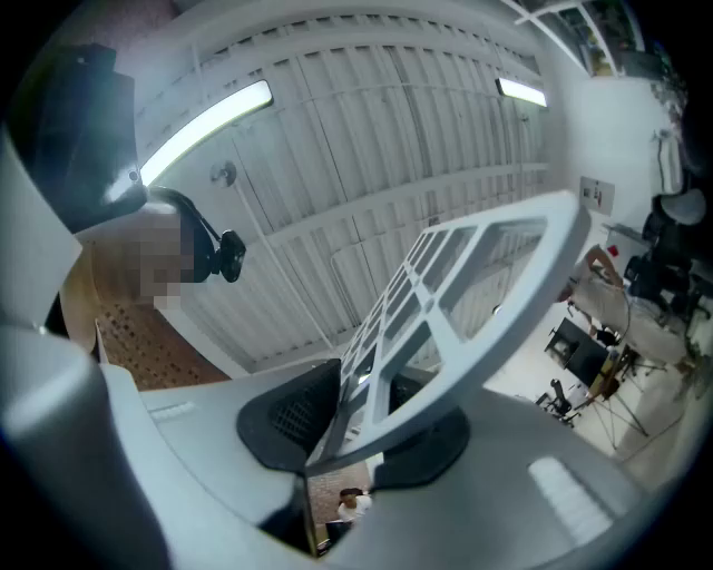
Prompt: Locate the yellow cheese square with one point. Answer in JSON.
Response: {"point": null}

Prompt: Point to a white ribbed ceiling. Answer in JSON.
Response: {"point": [368, 134]}

Prompt: Range to pixel (226,364) in feet? Answer in JSON.
Response: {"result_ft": 5.2}

